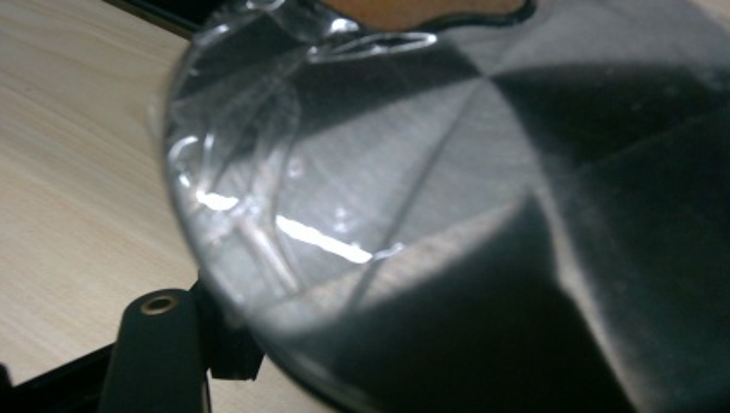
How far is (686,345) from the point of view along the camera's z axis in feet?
0.573

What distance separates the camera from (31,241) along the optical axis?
233 mm

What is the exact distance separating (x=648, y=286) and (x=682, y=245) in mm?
39

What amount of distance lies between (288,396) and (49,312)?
151 millimetres

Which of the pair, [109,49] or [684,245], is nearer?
[684,245]

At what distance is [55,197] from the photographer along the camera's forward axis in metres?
0.244

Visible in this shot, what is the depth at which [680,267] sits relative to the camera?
197 millimetres

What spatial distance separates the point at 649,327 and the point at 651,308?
0.035 ft

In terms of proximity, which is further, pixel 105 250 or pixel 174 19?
pixel 174 19

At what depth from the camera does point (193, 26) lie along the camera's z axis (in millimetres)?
292

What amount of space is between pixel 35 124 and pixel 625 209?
0.389 metres

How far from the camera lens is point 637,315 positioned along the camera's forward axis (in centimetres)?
18.1

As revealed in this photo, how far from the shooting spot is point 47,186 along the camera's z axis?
246 millimetres

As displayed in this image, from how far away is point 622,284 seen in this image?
7.46 inches

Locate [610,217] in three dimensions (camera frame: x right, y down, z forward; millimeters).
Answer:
(140, 6, 210)

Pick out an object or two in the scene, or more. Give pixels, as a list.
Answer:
- brushed lid (481, 214)

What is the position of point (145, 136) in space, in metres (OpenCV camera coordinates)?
(-0.152, -0.049, 0.259)

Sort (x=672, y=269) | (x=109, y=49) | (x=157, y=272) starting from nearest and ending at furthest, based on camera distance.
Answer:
(x=672, y=269)
(x=157, y=272)
(x=109, y=49)
